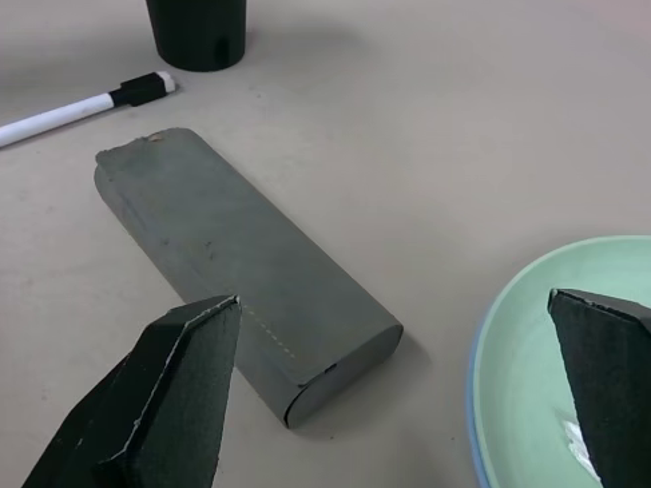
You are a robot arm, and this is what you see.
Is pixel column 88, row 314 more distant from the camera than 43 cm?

no

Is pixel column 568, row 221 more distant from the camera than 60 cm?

no

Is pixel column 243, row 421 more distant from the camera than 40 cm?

no

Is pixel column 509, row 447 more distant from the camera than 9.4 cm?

yes

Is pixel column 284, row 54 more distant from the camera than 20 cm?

yes

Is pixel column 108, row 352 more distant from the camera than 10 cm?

yes

